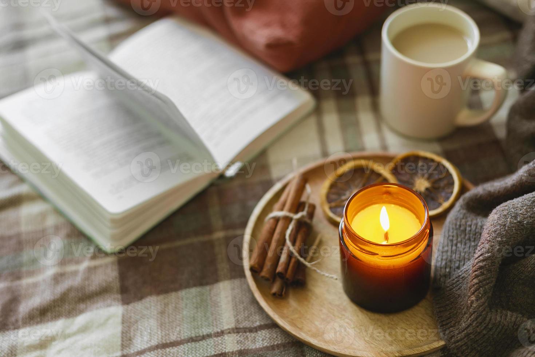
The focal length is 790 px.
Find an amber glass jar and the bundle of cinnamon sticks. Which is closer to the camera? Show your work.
Amber glass jar: pixel (385, 261), depth ≈ 52.5 cm
Bundle of cinnamon sticks: pixel (276, 244), depth ≈ 59.7 cm
Compare the depths: 52.5 < 59.7
Closer: amber glass jar
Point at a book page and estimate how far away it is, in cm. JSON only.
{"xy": [209, 83], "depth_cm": 71.9}
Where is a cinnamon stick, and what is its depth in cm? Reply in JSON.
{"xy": [282, 229], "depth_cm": 60.6}
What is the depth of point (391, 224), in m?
0.55
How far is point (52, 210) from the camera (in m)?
0.67
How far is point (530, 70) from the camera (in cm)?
66.1
